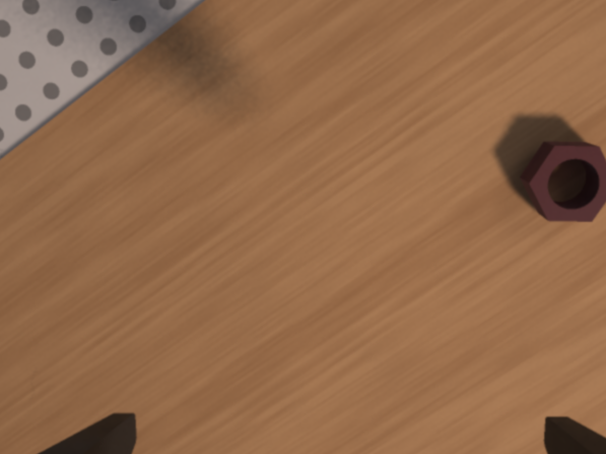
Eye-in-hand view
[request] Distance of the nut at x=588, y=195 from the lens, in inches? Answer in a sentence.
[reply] The distance from the camera to the nut at x=588, y=195 is 7.2 inches.
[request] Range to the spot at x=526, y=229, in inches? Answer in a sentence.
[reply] The picture puts the spot at x=526, y=229 at a depth of 7.5 inches.
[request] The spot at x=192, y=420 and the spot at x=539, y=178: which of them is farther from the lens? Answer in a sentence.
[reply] Comparing how far the spot at x=192, y=420 and the spot at x=539, y=178 are from the camera, the farther is the spot at x=192, y=420.
